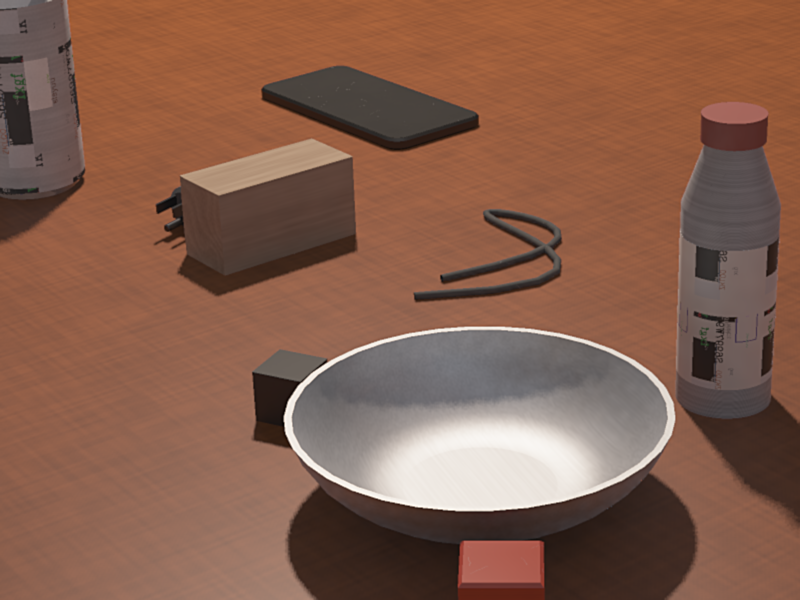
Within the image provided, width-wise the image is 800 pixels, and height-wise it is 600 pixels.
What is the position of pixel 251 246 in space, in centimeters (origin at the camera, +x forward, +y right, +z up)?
(107.4, -8.4, 3.0)

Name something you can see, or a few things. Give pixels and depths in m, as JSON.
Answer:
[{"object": "bottle", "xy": [728, 268], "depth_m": 0.864}]

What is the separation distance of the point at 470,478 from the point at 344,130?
1.585ft

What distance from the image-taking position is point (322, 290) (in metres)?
1.046

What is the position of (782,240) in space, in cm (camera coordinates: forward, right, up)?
(108.8, 22.0, 3.4)

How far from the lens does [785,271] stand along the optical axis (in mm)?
1048

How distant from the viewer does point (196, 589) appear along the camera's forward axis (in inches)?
30.61

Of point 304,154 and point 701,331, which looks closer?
point 701,331

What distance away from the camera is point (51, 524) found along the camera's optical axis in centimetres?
82.8

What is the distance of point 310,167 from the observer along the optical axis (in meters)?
1.084

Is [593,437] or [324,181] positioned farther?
[324,181]

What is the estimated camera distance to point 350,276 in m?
1.062

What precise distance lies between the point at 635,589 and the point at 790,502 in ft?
0.323

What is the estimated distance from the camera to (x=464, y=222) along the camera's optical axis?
1.129 m

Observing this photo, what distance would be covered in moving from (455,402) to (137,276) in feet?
0.852

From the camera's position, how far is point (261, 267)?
3.536ft

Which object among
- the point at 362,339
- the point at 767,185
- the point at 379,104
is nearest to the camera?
the point at 767,185

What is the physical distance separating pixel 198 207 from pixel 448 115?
0.266 meters
